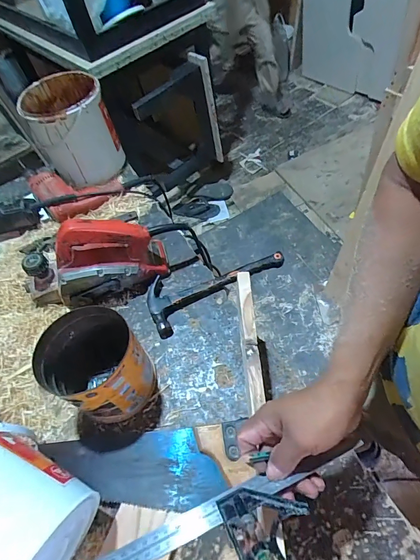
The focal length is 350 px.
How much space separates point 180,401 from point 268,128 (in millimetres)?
2009

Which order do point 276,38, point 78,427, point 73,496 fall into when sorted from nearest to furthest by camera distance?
point 73,496, point 78,427, point 276,38

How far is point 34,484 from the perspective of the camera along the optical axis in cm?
37.5

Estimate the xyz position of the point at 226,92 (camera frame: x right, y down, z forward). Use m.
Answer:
(0.118, -1.378, 2.543)

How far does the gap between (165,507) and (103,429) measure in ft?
0.488

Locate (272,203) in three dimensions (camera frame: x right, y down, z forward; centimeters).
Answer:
(32.4, -39.4, 178.3)

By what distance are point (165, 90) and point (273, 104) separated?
994 millimetres

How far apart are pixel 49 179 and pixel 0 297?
1.075 ft

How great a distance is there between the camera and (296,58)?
7.093 feet

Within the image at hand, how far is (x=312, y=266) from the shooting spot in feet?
4.929

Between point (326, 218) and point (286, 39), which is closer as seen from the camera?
point (326, 218)

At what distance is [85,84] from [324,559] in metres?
1.070

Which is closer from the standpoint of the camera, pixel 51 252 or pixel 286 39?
pixel 51 252

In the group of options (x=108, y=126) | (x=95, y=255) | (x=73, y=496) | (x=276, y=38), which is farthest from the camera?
(x=276, y=38)

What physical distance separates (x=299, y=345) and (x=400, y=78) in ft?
2.914

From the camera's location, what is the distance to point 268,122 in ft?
7.213

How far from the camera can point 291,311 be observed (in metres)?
1.409

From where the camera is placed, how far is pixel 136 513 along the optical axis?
0.456 m

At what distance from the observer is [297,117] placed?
7.070 feet

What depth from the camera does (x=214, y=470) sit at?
46.9cm

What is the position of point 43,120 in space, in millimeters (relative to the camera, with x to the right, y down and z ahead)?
(-369, -352, 765)

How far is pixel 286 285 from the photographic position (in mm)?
1477

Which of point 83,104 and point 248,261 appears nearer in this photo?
point 83,104
